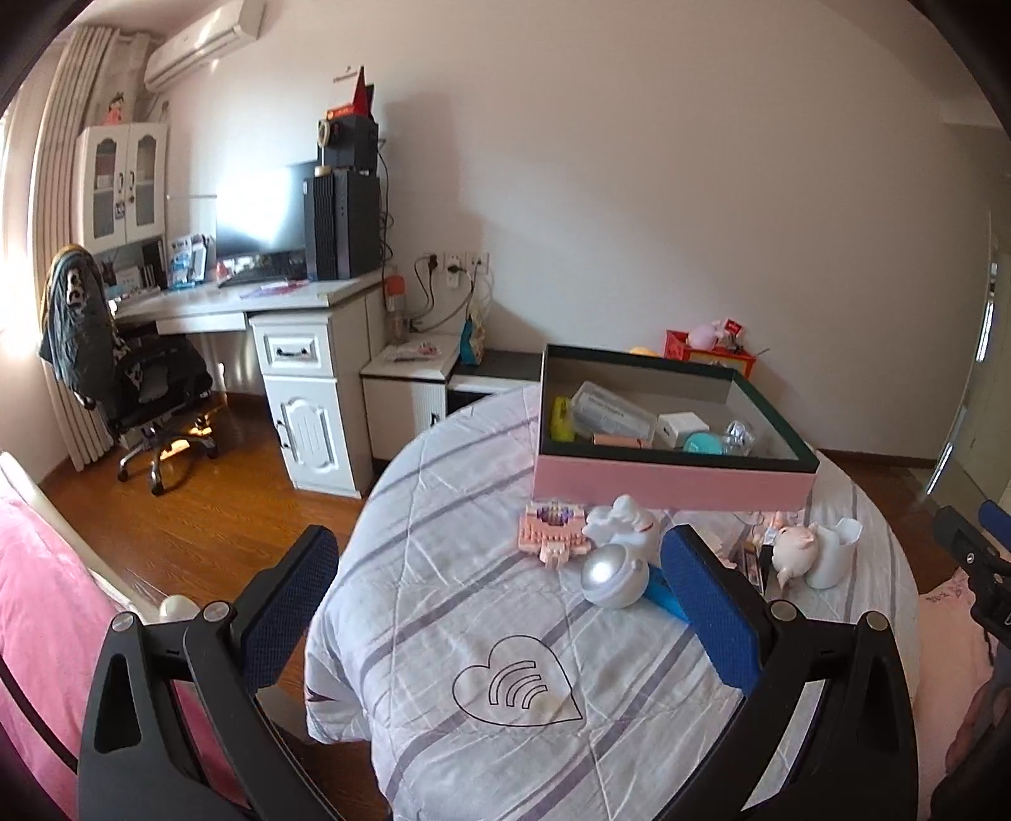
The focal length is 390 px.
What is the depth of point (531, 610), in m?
0.224
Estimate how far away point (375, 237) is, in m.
1.290
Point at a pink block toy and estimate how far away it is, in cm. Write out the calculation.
Pixel: (550, 530)
Edge pixels: (517, 533), (585, 535)
Apparent span = √((585 − 517)² + (535 − 533)²) = 68 px
True span ≈ 4.8 cm
Depth = focal length × true span ÷ apparent span = 390 × 4.8 ÷ 68 = 27.5 cm
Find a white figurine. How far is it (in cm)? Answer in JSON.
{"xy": [623, 517], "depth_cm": 23.3}
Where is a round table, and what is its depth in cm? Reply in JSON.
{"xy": [441, 631], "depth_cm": 20.7}
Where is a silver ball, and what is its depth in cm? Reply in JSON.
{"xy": [608, 571], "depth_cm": 21.4}
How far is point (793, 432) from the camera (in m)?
0.331
